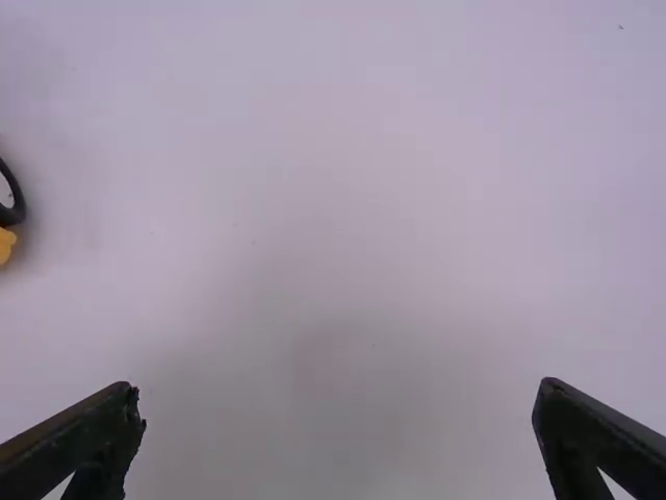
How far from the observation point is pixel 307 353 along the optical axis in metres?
0.152

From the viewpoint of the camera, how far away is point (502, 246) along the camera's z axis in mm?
176

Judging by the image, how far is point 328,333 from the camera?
154 mm

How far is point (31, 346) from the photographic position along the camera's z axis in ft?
0.431

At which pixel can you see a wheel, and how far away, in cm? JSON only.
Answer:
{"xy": [11, 196], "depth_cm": 12.8}

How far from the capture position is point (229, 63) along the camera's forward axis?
157 millimetres

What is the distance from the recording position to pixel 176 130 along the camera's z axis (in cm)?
14.9

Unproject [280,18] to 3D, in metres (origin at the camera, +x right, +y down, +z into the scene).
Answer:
(-0.022, -0.095, 0.163)

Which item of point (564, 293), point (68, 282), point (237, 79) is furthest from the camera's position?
point (564, 293)

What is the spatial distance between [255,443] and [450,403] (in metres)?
0.077

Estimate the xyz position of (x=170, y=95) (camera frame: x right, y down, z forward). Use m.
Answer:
(-0.061, -0.059, 0.150)

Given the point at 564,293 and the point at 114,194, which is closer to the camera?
the point at 114,194

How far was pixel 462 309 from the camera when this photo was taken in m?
0.168

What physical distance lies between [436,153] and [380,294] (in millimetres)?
65

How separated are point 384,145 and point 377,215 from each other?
0.030 m

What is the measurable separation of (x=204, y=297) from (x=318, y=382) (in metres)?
0.052

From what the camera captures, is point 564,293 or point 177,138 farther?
point 564,293

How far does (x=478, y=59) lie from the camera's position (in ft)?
0.603
